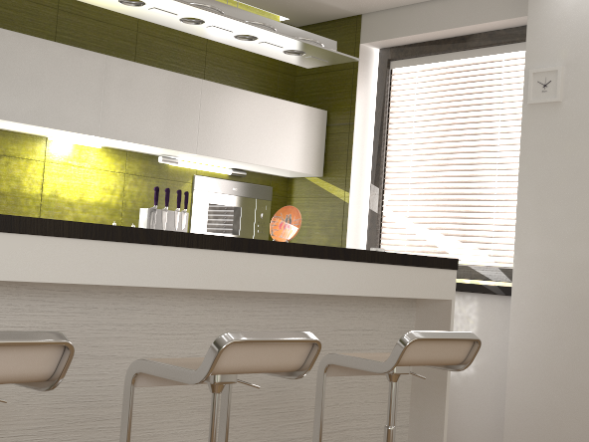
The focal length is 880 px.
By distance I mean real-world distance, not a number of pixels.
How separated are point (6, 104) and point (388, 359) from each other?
229 cm

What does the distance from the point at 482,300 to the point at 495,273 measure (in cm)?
22

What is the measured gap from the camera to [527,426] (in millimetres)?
4471

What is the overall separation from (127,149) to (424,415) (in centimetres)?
219

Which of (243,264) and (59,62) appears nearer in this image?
(243,264)

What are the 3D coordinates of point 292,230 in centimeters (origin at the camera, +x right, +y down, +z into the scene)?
(-1, 4, 408)

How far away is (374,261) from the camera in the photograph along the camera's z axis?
12.4 ft

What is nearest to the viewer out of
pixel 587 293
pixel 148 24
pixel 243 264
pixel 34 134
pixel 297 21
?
pixel 243 264

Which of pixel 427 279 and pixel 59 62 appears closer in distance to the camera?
pixel 427 279

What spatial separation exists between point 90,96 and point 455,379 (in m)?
2.50

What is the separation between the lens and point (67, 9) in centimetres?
475

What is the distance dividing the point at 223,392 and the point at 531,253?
7.28 feet

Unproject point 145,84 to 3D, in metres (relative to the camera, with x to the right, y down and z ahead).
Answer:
(-0.80, -0.74, 4.73)

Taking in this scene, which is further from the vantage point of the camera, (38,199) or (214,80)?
(214,80)

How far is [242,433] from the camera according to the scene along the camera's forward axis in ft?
11.6

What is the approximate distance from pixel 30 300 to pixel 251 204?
2.94m

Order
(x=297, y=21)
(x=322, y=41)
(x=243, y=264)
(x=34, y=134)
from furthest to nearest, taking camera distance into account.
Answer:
(x=297, y=21), (x=34, y=134), (x=322, y=41), (x=243, y=264)

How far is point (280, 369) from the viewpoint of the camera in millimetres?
2604

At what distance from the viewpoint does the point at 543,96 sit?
455 centimetres

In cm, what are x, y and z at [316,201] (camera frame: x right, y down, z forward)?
(15, -13, 577)

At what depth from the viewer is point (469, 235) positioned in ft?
17.0

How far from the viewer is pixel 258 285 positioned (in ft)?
10.9

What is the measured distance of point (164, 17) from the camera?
3469 mm
